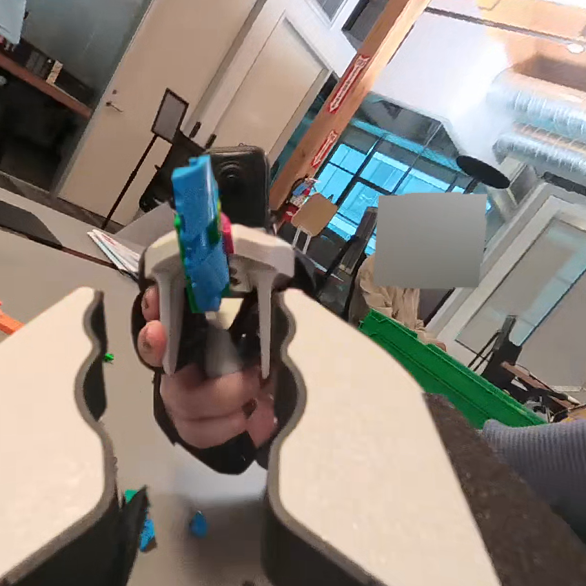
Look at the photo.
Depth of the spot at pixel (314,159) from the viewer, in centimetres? 431.2
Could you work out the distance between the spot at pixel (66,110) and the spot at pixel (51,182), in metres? 0.592
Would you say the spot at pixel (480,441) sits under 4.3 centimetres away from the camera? nope
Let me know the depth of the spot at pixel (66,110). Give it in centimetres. 405.3
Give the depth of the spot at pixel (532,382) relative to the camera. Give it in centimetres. 362.7
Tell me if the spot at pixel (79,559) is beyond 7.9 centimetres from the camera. nope
